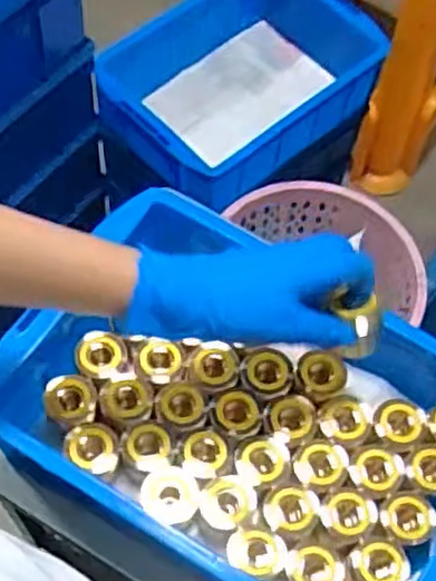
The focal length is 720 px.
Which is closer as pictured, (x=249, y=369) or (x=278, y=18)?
(x=249, y=369)

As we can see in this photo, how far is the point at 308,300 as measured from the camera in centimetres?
46.6

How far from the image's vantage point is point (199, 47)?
1.145 m

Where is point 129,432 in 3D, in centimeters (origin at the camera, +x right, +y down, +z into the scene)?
(-6.7, 10.8, 53.5)

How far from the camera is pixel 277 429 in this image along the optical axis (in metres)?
0.552

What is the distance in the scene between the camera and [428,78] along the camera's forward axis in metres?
1.244

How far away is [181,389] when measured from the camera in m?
0.552

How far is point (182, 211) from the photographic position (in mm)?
606

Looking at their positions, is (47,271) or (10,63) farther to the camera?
(10,63)

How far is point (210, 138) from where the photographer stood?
1.121 metres

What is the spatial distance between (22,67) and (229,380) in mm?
497

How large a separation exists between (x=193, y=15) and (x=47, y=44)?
27.2 cm

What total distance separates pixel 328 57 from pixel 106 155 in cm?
39.1

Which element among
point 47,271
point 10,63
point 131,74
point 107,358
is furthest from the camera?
point 131,74

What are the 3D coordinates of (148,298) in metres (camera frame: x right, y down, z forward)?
(-0.041, 0.007, 0.428)

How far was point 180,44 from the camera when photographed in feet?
3.675

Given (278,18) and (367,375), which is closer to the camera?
(367,375)

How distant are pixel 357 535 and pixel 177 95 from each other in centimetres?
77.7

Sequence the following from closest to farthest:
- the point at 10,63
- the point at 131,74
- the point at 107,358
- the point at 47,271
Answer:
the point at 47,271, the point at 107,358, the point at 10,63, the point at 131,74

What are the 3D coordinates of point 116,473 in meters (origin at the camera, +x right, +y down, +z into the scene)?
(-0.077, 0.138, 0.524)

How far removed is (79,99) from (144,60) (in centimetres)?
15.3

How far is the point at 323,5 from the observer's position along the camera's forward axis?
1.153 m

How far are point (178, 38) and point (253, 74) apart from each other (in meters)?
0.121
